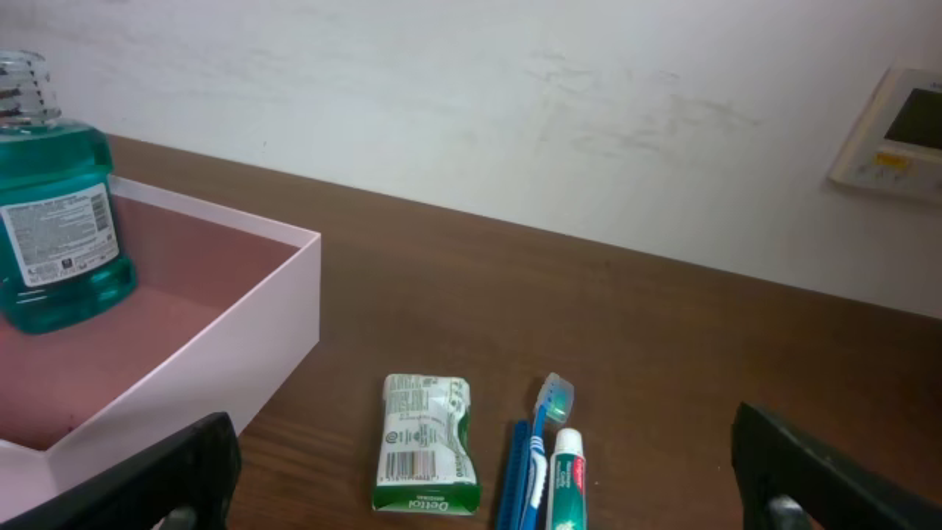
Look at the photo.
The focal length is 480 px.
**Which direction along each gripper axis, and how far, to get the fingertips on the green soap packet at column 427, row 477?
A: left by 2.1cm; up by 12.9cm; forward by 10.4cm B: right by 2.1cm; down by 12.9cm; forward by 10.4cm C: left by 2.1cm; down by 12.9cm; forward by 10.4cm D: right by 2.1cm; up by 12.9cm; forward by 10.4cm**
C

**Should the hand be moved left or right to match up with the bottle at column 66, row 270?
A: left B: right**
A

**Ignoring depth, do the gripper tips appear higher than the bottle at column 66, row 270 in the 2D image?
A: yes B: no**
B

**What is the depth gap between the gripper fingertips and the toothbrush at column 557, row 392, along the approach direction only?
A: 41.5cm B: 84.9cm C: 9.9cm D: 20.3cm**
D

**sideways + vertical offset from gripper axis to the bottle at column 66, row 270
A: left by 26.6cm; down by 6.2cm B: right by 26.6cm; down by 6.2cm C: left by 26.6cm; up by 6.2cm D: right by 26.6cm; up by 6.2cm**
A

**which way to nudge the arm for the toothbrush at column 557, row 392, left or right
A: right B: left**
A

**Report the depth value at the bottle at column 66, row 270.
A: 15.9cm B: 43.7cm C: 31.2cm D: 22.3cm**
C

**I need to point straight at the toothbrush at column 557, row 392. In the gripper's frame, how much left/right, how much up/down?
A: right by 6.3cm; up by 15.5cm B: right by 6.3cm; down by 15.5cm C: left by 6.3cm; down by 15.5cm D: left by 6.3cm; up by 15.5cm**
B

